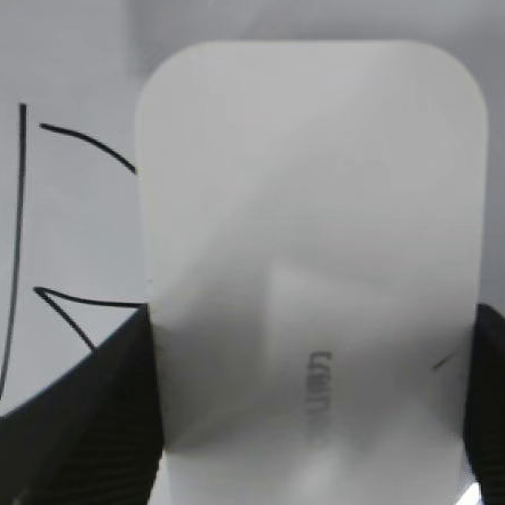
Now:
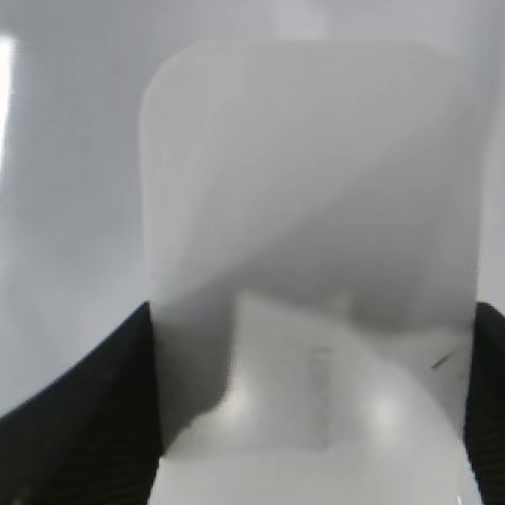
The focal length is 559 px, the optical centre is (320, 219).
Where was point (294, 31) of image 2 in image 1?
out of view
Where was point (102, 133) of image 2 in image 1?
hidden
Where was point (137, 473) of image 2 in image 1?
on the gripper
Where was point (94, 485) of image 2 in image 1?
on the gripper
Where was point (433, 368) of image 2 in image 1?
moved
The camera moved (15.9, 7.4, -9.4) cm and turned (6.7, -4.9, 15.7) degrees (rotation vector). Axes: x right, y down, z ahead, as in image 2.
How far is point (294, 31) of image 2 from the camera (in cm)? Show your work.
Same point in image 1: out of view, so can't triangulate
Depth ≈ 22.0 cm
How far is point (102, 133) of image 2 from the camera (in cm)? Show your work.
Same point in image 1: hidden, so can't triangulate
Depth ≈ 23.0 cm
